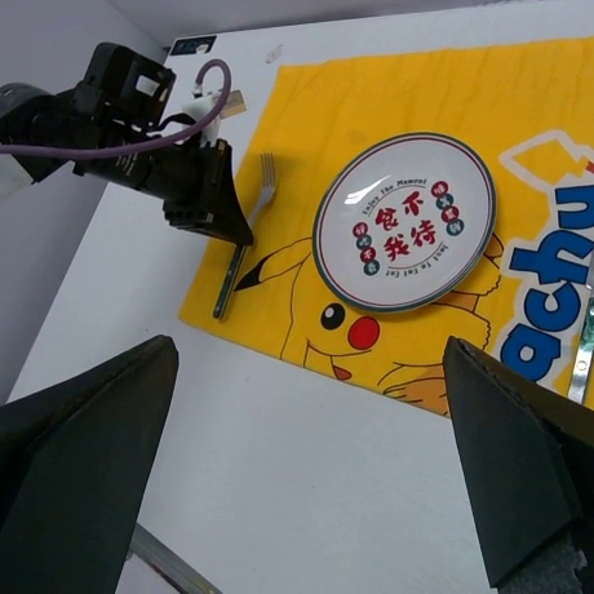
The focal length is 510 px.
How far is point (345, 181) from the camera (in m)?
0.57
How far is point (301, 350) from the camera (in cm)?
54.7
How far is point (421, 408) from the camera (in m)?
0.46
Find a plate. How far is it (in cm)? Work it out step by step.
Location: (404, 220)
Edge pixels: (344, 301), (465, 145)
Size in pixels = √((465 − 344)² + (301 − 145)²) = 197 px
Actual size ≈ 19.9 cm
Distance from the camera = focal length × actual size ÷ size in pixels = 510 × 19.9 ÷ 197 = 51.5 cm
